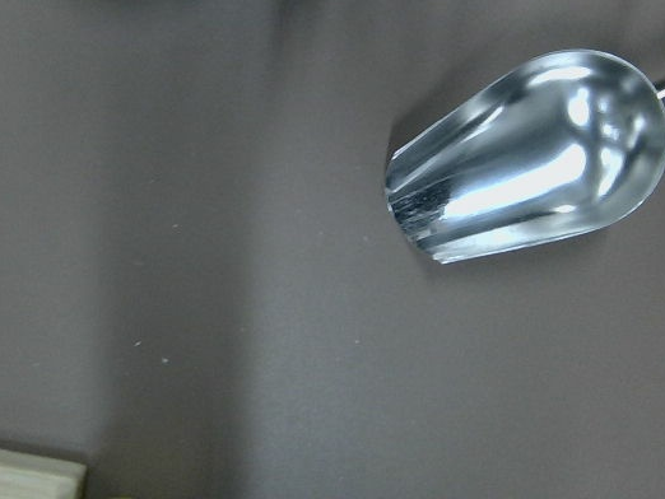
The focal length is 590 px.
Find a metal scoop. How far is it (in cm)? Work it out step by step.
Location: (554, 152)
Opposite edges: (530, 60), (576, 235)
Span in the image = sqrt((576 - 530)^2 + (235 - 60)^2) = 181 px
Actual span ≈ 9.3 cm
Distance = focal length * actual span / span in the image = 590 * 9.3 / 181 = 30.3 cm
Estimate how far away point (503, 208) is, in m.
0.303
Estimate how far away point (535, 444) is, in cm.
34.1
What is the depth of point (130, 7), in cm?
32.9
